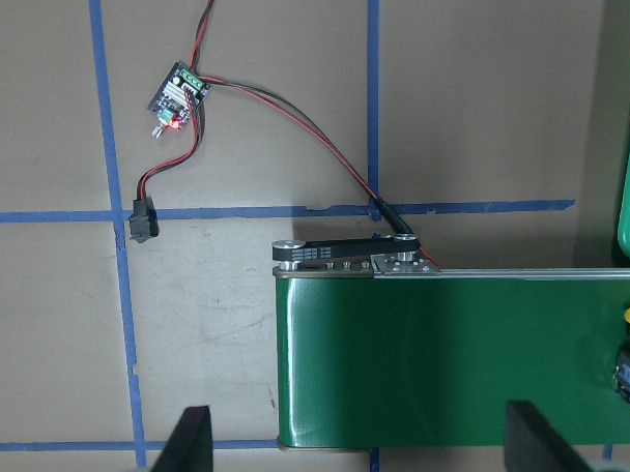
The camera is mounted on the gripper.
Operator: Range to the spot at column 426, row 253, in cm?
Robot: 44.9 cm.
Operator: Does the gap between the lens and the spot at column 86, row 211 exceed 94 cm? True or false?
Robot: False.
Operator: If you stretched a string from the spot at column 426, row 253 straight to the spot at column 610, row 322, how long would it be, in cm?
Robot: 15.9 cm.
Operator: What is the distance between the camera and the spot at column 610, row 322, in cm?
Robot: 38.8 cm.
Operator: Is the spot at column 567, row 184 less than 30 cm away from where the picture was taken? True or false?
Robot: False.
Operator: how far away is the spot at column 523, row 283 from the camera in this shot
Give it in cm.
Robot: 38.2 cm.
